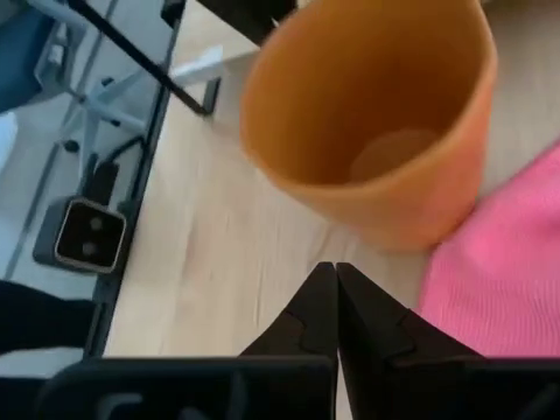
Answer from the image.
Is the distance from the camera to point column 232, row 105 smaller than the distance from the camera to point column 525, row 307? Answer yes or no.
no

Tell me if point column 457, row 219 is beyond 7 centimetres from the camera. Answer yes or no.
yes

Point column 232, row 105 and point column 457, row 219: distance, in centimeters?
19.3 centimetres

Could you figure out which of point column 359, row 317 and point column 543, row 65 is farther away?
point column 543, row 65

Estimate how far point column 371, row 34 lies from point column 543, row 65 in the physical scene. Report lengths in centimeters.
10.5 centimetres

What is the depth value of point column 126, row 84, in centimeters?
189.7 centimetres

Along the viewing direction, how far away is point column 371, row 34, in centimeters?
15.4 centimetres

